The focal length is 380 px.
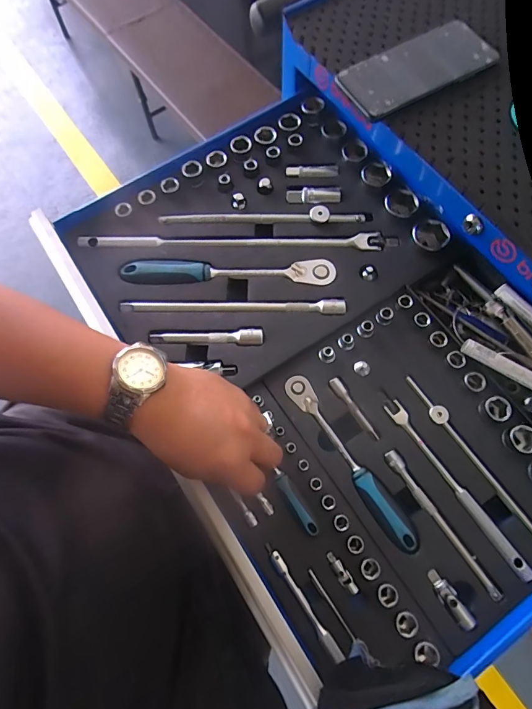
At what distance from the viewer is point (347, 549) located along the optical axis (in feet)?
1.098

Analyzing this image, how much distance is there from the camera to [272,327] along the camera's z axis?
41.3cm

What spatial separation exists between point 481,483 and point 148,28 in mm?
1592

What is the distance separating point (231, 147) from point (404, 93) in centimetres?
20.4

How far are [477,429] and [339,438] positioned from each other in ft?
0.437

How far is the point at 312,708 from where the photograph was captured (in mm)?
285

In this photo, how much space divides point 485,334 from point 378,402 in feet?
0.436

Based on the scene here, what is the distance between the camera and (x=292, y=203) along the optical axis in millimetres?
464

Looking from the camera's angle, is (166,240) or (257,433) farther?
(166,240)

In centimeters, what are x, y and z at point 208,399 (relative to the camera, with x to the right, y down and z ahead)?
(-4.5, 3.5, 30.3)

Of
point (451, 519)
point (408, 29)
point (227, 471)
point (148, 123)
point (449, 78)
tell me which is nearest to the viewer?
point (227, 471)

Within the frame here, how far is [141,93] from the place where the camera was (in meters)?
1.507

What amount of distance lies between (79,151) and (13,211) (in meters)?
0.434

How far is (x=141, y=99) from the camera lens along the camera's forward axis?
5.025 ft

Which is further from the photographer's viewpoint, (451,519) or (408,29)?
(408,29)

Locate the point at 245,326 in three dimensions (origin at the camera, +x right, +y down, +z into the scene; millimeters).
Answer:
(-22, -31, 414)

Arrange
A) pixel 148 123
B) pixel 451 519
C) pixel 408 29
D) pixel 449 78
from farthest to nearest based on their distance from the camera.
pixel 148 123, pixel 408 29, pixel 449 78, pixel 451 519

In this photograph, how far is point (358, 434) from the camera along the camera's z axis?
1.237ft

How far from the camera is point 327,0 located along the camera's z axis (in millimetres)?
448

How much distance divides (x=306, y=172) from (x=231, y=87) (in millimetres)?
945

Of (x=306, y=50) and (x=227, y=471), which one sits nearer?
(x=227, y=471)

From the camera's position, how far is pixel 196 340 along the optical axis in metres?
0.413

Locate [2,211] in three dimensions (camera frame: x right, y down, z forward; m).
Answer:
(-1.128, -0.613, 1.635)
